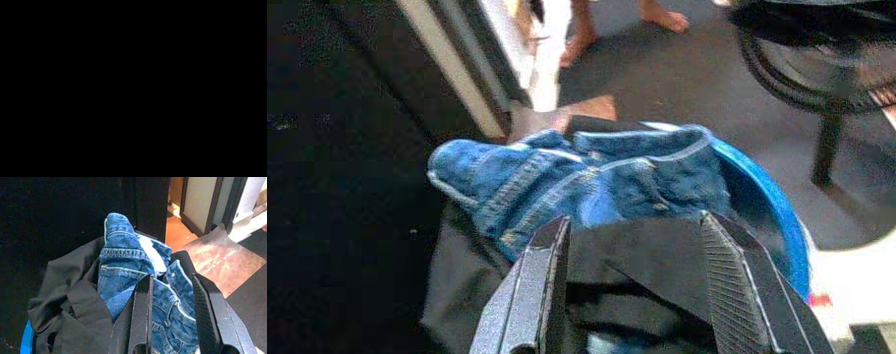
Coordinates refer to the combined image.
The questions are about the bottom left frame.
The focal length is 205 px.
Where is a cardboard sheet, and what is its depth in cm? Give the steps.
Location: (223, 258)
Opposite edges: (200, 237), (246, 280)
Apparent span = √((246 - 200)² + (280 - 237)²) = 63 px
Actual span ≈ 32.8 cm
Distance = focal length × actual span / apparent span = 205 × 32.8 / 63 = 106.7 cm
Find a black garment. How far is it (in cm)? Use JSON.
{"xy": [66, 327], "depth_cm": 20.6}
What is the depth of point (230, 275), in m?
0.996
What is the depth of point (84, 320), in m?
0.224
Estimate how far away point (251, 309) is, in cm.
87.3
